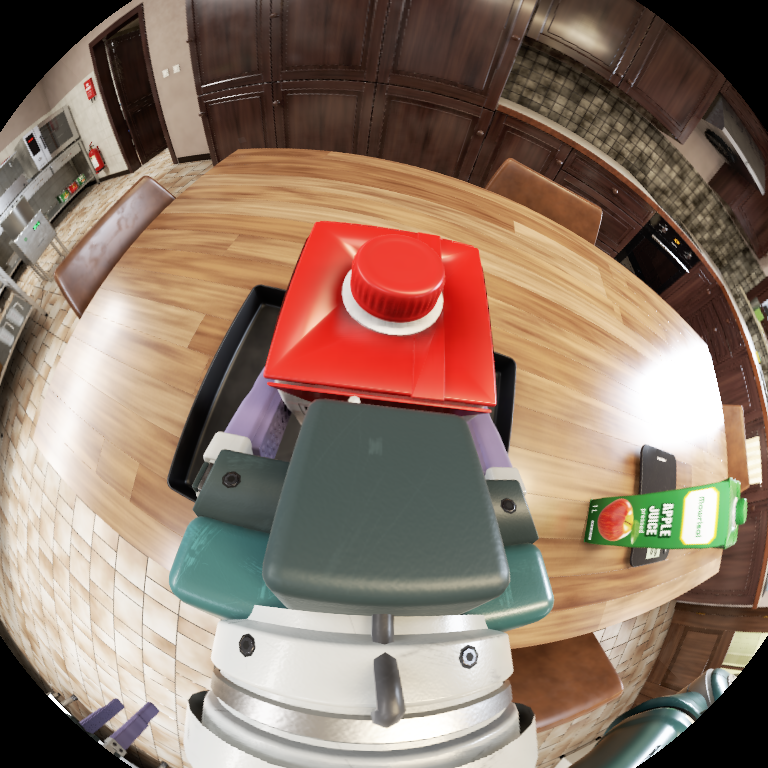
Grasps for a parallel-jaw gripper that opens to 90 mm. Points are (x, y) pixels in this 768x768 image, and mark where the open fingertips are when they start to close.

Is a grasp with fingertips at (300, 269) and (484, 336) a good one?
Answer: Yes

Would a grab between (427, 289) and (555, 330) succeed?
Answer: No

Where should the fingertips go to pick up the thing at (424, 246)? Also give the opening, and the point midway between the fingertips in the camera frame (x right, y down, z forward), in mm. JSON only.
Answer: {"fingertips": [[317, 273], [469, 308]], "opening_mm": 48, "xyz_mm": [3, -29, 80]}

